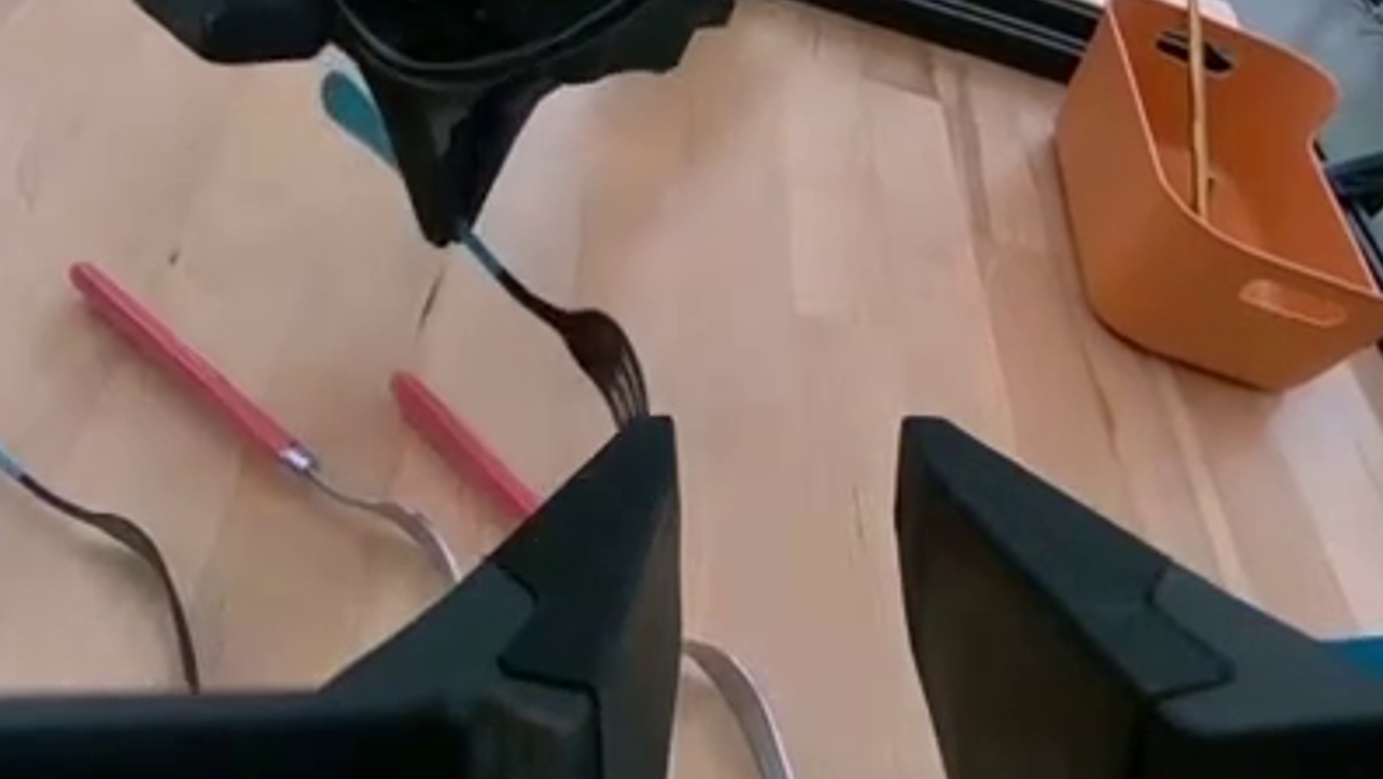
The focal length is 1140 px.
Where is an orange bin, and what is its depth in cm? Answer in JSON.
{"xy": [1241, 291], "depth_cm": 47.9}
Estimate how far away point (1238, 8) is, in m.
3.195
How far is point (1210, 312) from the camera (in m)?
0.493
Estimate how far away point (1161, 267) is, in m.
0.489
